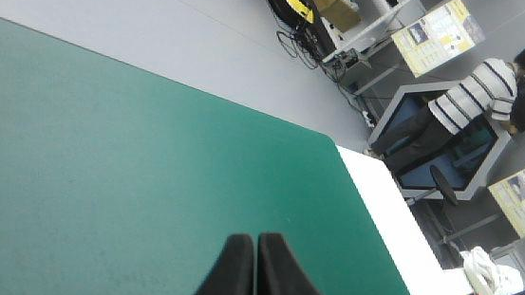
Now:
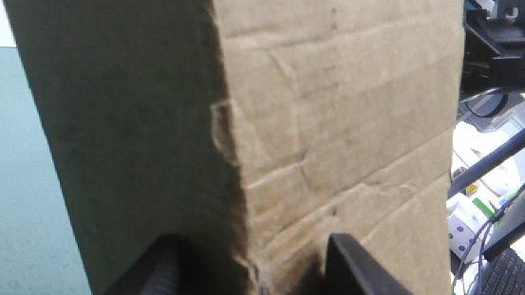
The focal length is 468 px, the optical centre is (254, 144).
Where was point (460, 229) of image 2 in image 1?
out of view
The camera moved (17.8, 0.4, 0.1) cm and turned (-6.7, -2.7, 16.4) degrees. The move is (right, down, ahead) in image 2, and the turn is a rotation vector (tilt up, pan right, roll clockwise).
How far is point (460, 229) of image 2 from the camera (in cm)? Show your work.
In image 1: out of view, so can't triangulate
Depth by eye ≈ 104.0 cm
